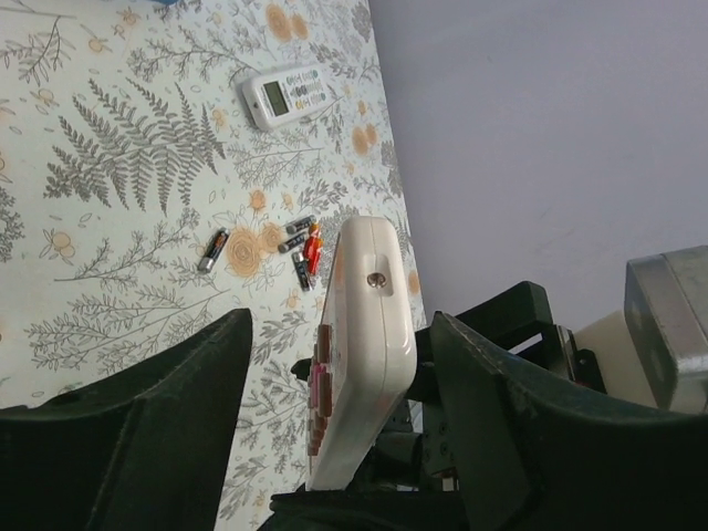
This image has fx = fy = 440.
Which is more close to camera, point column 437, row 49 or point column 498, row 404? Point column 498, row 404.
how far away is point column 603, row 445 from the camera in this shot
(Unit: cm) 5.1 centimetres.
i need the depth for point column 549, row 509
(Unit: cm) 6.9 centimetres.
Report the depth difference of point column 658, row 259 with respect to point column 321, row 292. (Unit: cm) -35.0 centimetres.
